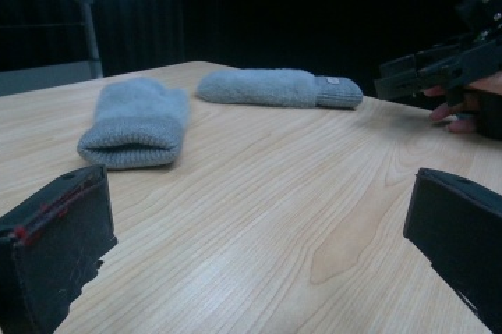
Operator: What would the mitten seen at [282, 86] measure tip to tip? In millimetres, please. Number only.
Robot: 216
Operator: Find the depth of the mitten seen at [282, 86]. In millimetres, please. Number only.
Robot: 397
